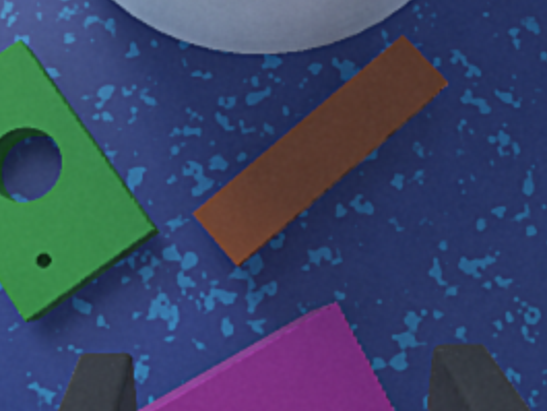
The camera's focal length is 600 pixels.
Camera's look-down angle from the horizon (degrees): 83 degrees
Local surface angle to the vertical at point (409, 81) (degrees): 90 degrees
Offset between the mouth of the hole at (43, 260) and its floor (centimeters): 0.5 centimetres
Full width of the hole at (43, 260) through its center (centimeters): 0.5 centimetres
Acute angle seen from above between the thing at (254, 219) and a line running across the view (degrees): 41 degrees
